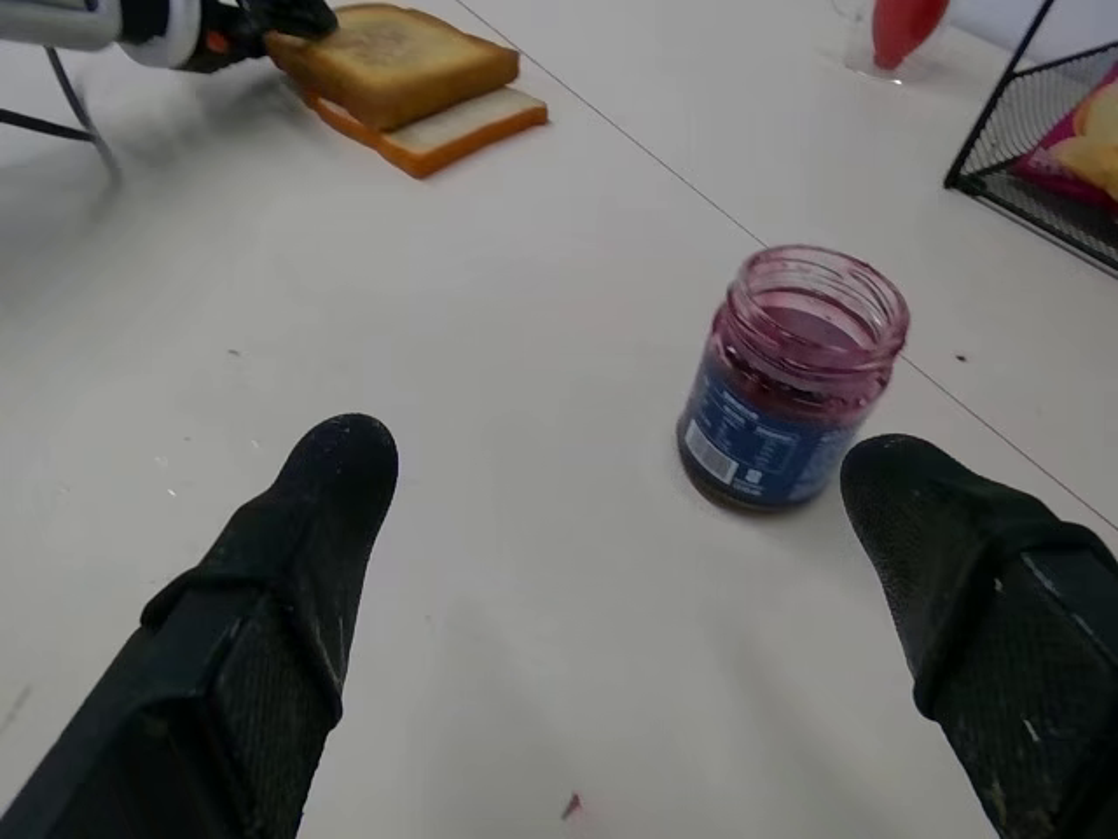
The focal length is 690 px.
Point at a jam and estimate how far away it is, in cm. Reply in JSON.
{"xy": [790, 376], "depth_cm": 19.4}
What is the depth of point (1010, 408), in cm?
28.8
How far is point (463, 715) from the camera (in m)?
0.188
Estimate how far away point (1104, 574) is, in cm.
6.5
